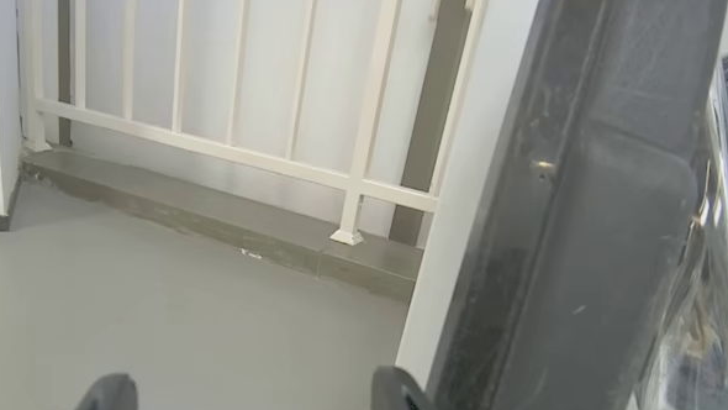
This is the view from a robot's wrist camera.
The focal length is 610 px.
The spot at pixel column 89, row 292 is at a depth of four feet.
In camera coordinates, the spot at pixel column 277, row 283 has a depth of four feet.
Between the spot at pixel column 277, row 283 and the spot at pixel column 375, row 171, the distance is one foot.
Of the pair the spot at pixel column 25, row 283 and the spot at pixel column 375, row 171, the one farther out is the spot at pixel column 375, row 171.
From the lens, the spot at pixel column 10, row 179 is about five feet away.
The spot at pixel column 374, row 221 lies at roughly five feet from the camera.
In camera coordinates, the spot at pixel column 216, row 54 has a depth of five feet.
